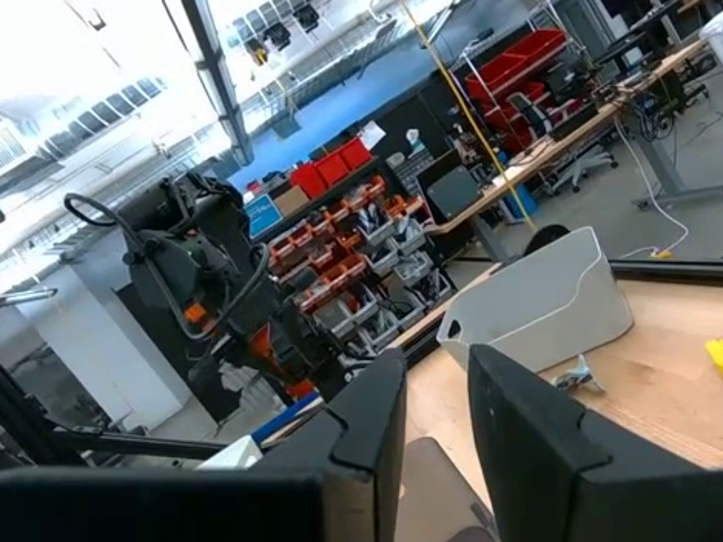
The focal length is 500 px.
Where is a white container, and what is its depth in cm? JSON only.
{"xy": [523, 302], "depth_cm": 62.5}
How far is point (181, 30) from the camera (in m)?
3.246
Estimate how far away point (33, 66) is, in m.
3.027
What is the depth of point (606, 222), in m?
3.485
